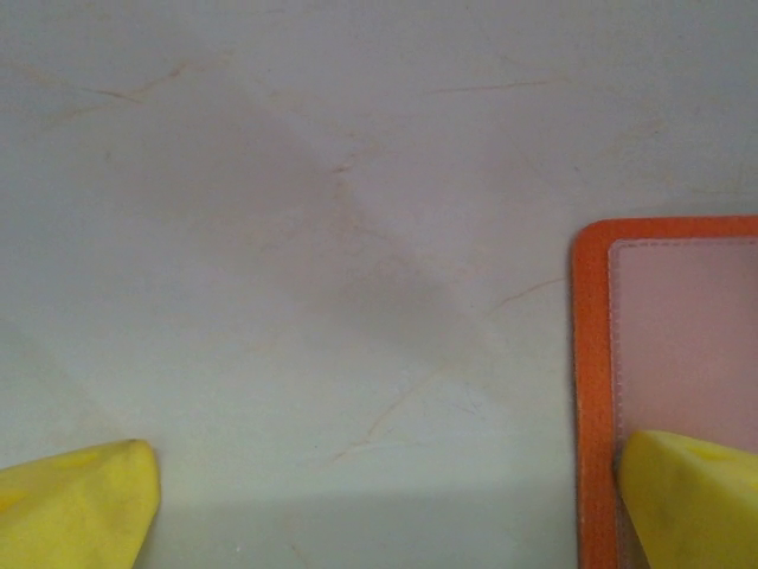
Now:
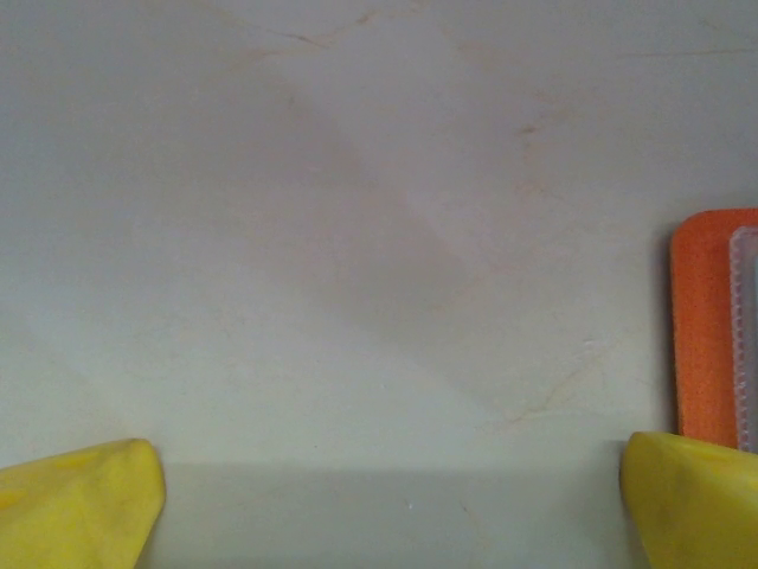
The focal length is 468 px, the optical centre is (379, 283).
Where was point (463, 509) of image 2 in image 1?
[291, 547]
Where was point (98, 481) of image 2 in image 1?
on the gripper
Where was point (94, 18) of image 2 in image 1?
out of view
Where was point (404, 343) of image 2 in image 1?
[225, 386]
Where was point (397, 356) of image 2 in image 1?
[219, 399]
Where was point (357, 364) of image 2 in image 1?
[180, 410]
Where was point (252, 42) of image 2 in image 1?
[67, 100]
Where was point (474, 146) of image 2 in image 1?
[287, 188]
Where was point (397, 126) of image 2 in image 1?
[211, 174]
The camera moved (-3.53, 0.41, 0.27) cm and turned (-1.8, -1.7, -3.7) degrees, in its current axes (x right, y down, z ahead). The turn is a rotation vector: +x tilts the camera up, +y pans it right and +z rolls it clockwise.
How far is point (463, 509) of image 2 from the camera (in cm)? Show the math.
In image 1: (291, 547)
Lens distortion: small
Without the rotation = (291, 547) rotated by (1.8, 1.7, 3.7) degrees = (291, 521)
Disparity in x = 291 − 463 = -172 px
Pixels from centre = 291 − 379 = -88 px
Depth = (focal length × move right − pixels from centre × move ahead) / disparity = (468 × (-3.53) − (-88) × 0.27) / (-172) = (-1652.04 − (-23.76)) / (-172) = -1628.28 / (-172) = 9.5 cm
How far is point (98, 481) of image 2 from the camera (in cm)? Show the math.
In image 1: it moves with the camera, so can't triangulate
Estimated depth ≈ 7.6 cm
